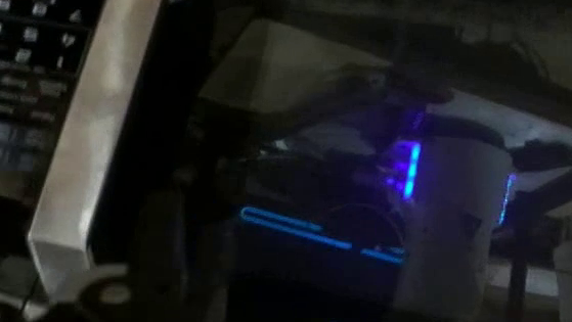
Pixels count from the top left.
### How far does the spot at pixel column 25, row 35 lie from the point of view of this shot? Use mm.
~359 mm

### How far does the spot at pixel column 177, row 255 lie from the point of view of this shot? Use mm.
~131 mm

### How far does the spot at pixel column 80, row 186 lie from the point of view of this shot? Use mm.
~294 mm

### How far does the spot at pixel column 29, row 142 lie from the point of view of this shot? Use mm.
~340 mm

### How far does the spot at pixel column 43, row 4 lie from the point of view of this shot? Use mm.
~362 mm

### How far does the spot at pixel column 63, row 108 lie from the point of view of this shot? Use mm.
~341 mm

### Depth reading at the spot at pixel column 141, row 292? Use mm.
~117 mm

